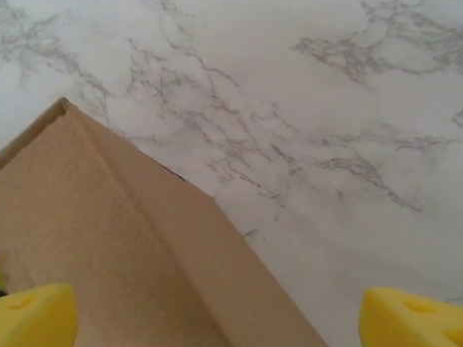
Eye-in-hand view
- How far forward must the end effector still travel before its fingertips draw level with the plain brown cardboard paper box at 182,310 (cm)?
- 1.3 centimeters
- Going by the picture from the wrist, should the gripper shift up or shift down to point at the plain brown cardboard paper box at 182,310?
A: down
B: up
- A
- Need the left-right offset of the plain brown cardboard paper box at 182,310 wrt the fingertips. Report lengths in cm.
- left 1.0 centimeters
